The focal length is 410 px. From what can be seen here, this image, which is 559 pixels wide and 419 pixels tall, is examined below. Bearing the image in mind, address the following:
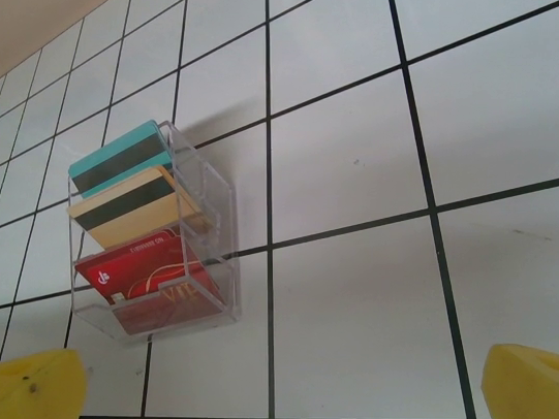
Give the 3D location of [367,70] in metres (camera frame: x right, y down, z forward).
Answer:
(0.057, -0.091, 0.268)

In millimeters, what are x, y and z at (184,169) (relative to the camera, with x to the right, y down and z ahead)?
(-60, -25, 256)

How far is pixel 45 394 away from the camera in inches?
3.10

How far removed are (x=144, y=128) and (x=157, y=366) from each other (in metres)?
0.157

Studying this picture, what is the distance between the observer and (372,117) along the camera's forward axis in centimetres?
25.2

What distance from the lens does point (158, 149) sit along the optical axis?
0.838 ft

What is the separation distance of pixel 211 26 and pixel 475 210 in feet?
0.981

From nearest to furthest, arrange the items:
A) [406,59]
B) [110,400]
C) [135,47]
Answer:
[406,59]
[110,400]
[135,47]

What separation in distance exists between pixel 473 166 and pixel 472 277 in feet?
0.188

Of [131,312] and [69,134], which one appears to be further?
[69,134]

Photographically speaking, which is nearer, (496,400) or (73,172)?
(496,400)

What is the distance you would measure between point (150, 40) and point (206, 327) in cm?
32.6

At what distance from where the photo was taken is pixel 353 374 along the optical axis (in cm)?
20.2

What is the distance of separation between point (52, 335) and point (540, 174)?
37.3 centimetres

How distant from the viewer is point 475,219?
0.653ft

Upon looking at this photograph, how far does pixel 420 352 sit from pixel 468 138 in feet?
0.369

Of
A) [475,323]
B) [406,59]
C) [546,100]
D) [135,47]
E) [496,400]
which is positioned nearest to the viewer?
[496,400]

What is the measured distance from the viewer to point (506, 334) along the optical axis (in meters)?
0.175

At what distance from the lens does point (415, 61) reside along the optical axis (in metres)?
0.251

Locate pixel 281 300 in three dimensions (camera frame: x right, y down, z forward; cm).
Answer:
(0.1, 5.4, 23.9)

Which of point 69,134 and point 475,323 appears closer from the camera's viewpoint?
point 475,323

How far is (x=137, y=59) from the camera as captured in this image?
437 mm

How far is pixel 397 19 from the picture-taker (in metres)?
0.271
